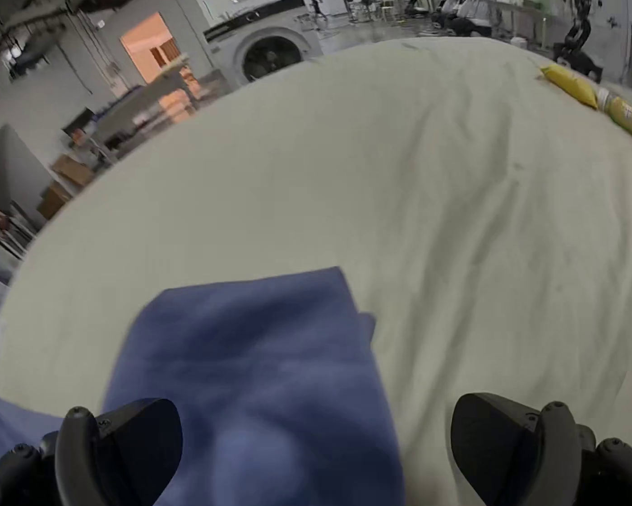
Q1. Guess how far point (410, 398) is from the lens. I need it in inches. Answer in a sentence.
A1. The depth of point (410, 398) is 3.9 inches.

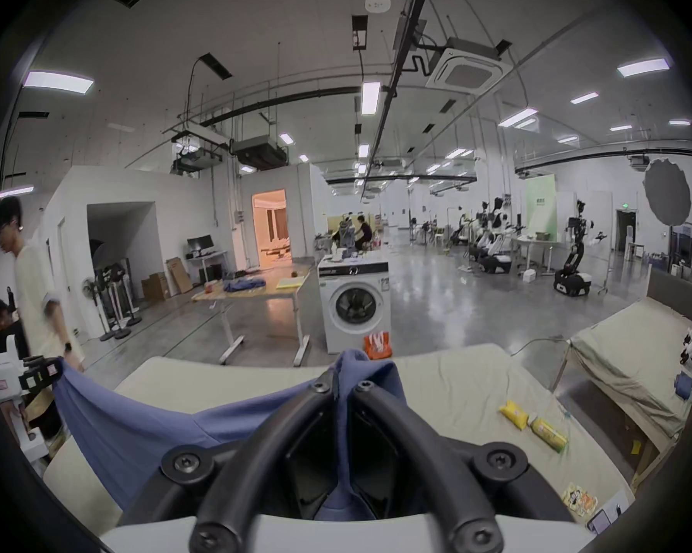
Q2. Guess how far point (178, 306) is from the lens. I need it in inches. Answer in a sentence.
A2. The depth of point (178, 306) is 143.4 inches.

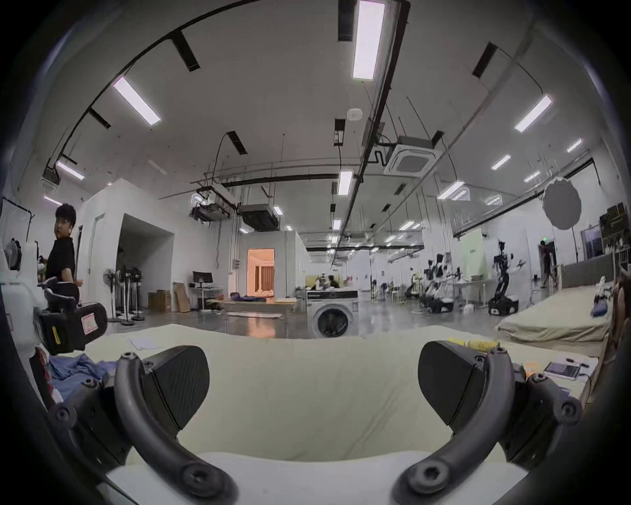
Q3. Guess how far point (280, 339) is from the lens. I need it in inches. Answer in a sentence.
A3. The depth of point (280, 339) is 42.6 inches.

